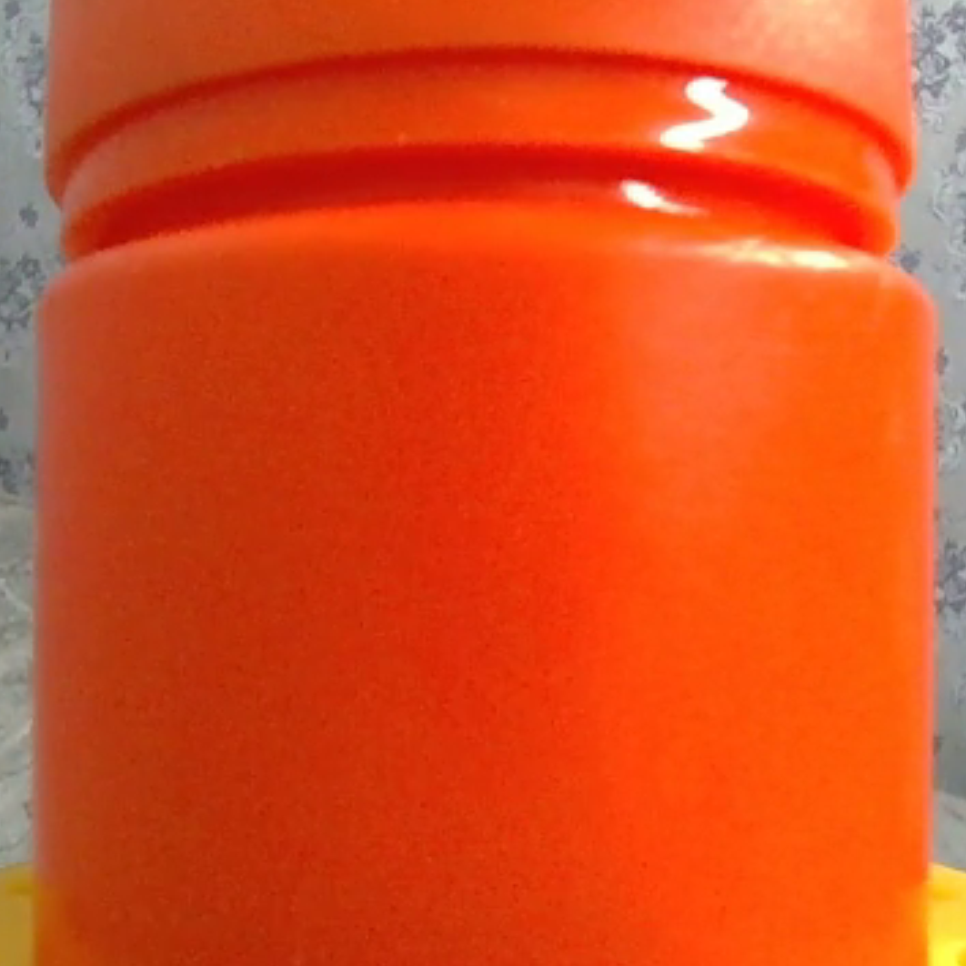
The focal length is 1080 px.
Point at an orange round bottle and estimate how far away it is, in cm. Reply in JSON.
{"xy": [484, 656], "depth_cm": 4.6}
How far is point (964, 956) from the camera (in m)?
0.067
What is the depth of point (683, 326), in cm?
4.6
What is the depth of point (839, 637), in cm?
5.1
